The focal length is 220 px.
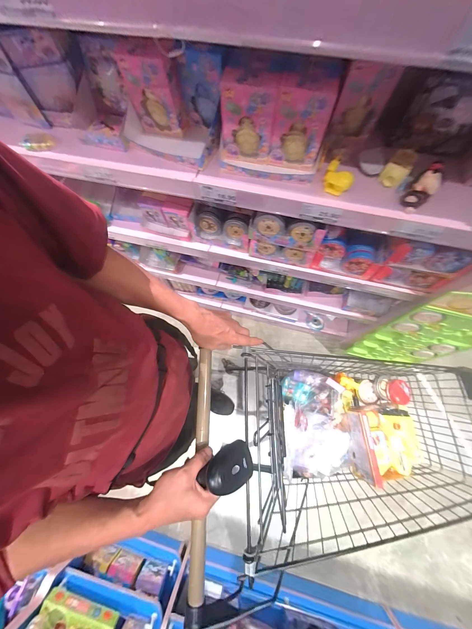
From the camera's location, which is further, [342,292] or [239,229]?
[342,292]

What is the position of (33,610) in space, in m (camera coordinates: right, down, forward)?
(-0.600, 0.877, 0.642)

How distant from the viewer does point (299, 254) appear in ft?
2.391

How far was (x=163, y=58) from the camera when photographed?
0.453 m

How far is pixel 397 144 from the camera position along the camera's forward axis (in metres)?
0.566

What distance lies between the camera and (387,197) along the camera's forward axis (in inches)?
20.13

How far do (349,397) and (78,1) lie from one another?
1.055m

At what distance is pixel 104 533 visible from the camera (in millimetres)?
291

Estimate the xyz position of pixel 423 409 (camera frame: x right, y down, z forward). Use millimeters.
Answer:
(651, 331, 752)

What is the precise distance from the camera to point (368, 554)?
3.365 feet

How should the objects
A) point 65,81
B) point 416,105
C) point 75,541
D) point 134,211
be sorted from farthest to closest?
point 134,211, point 65,81, point 416,105, point 75,541

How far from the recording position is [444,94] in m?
0.453

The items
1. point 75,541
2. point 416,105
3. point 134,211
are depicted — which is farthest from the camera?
point 134,211

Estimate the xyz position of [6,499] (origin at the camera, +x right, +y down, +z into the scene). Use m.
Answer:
(-0.215, 0.174, 0.203)

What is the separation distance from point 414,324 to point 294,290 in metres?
0.472

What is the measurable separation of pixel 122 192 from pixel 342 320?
1219 millimetres

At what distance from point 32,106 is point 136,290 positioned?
2.080 ft

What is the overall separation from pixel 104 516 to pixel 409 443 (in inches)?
33.60

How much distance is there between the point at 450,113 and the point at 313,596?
5.519 feet

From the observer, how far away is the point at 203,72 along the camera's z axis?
47.1cm

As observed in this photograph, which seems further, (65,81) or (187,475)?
(65,81)

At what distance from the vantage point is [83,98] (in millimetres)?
583

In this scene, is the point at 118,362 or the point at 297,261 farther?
the point at 297,261
